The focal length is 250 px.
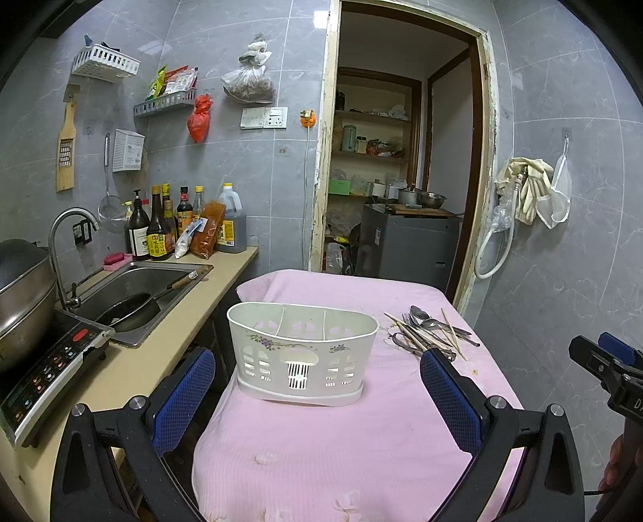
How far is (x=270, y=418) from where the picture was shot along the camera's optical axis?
29.2cm

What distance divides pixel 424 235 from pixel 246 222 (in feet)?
3.196

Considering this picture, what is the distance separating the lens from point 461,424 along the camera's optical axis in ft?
0.214

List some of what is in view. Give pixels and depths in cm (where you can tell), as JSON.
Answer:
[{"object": "pink tablecloth", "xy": [342, 450], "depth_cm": 25.2}, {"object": "sink", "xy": [137, 297], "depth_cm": 58.8}, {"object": "counter", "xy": [169, 333], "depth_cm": 41.6}, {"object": "induction cooker", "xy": [48, 378]}, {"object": "white plastic utensil holder", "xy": [302, 353], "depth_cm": 27.8}, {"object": "doorway", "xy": [406, 159], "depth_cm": 195.4}]

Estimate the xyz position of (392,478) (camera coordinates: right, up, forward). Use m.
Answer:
(0.087, -0.231, 0.209)

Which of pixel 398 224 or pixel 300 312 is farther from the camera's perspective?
pixel 398 224

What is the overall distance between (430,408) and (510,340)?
806 millimetres

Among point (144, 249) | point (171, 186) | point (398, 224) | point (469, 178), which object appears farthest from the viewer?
point (398, 224)

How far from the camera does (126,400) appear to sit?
0.251m

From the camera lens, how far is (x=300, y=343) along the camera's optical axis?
27.2cm

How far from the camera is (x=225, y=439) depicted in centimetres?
24.7

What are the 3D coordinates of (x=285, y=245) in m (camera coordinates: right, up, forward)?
(-0.126, 0.134, 0.961)

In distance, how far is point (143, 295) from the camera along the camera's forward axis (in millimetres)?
585

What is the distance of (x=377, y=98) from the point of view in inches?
70.34

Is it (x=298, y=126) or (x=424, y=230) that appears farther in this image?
(x=424, y=230)

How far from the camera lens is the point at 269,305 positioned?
0.330 m

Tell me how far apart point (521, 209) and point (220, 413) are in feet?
3.552

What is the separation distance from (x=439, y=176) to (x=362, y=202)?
0.752m
